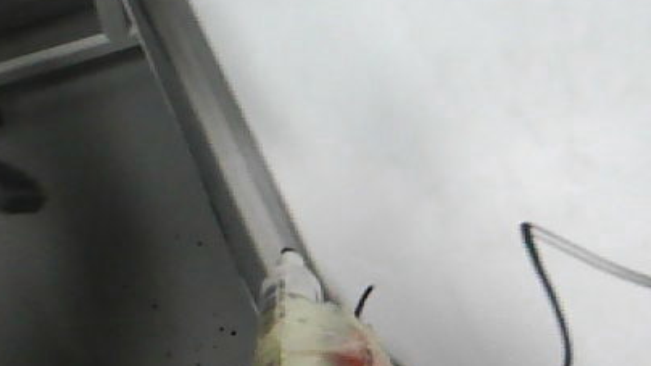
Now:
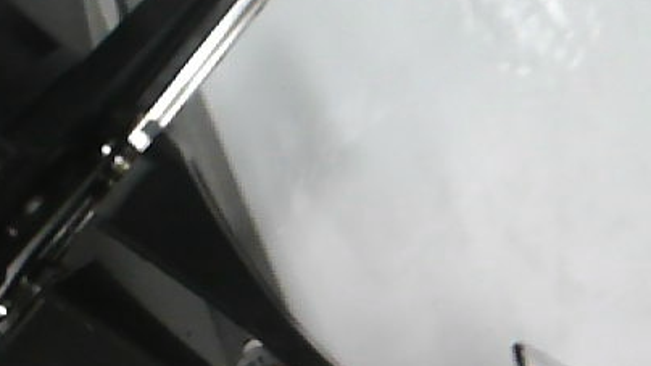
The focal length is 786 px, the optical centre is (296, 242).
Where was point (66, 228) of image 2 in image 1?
moved
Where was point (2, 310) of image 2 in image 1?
moved
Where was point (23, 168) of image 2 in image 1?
moved
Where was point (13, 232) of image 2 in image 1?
moved
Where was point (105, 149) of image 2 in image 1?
moved
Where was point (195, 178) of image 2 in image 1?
moved
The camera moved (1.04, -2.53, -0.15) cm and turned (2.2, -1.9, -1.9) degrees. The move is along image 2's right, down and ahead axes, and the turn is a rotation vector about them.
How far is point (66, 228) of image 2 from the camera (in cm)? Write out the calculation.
Match in image 1: it moved, so can't triangulate
Depth ≈ 17.2 cm
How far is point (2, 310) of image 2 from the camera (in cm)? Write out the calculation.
Match in image 1: it moved, so can't triangulate
Depth ≈ 17.1 cm
